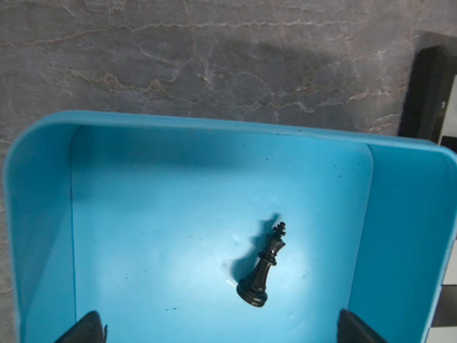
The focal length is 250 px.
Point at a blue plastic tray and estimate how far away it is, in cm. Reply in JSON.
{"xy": [146, 203], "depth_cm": 14.6}
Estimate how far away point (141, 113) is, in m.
0.138
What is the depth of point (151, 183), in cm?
14.4
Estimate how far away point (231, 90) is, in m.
0.144
